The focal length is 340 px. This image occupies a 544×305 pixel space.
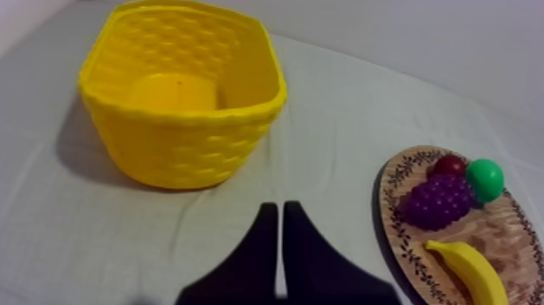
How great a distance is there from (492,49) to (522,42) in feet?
0.31

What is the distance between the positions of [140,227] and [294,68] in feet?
1.32

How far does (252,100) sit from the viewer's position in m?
0.38

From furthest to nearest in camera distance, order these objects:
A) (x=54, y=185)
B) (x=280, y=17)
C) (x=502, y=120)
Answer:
(x=502, y=120), (x=280, y=17), (x=54, y=185)

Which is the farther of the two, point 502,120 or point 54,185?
point 502,120

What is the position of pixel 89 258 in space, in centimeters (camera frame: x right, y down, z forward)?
(-16.3, 9.5, 25.6)

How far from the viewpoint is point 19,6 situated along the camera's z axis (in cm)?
42.4

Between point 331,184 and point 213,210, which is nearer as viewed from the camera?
point 213,210

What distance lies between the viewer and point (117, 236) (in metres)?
0.28

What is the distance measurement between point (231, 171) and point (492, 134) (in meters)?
0.62

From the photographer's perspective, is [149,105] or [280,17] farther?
[280,17]

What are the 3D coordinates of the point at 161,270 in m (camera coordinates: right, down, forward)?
(-0.098, 0.104, 0.270)

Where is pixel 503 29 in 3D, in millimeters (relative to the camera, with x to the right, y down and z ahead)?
(531, -284, 592)

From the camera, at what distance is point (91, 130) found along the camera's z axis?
1.207 ft

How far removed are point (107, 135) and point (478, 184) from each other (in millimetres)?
464

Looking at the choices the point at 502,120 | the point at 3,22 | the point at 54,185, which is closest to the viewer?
the point at 54,185

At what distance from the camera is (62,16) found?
1.820 feet

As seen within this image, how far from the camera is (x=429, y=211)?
14.16 inches

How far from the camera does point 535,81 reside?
0.66 m

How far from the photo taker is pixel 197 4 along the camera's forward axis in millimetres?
389

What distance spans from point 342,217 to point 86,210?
277 mm

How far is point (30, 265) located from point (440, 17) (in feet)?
2.57

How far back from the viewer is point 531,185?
1.773 ft
